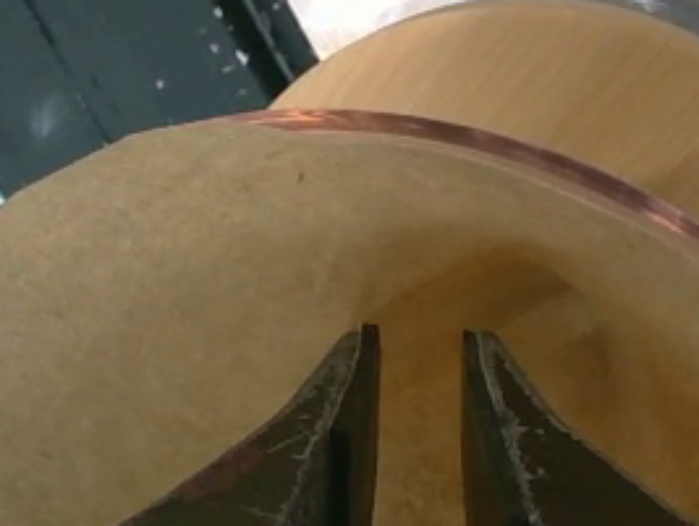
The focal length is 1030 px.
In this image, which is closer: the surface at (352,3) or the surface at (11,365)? the surface at (11,365)
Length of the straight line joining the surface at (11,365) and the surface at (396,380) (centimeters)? 5.4 cm
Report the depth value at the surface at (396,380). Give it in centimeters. 15.0 cm
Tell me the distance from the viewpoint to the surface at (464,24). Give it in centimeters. 15.0 cm
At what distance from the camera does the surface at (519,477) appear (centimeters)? 9.0 cm
